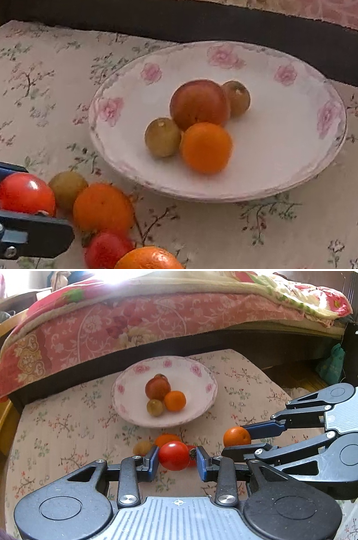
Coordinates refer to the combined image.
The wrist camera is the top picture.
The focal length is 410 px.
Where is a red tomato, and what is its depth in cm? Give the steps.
Position in the image: (107, 249)
Endpoints: (88, 268), (119, 236)
Span in the image = sqrt((119 - 88)^2 + (268 - 236)^2) = 45 px
True span ≈ 2.5 cm
Distance = focal length * true span / span in the image = 410 * 2.5 / 45 = 22.8 cm
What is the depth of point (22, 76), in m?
0.39
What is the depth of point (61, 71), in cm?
39.2
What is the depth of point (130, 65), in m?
0.32
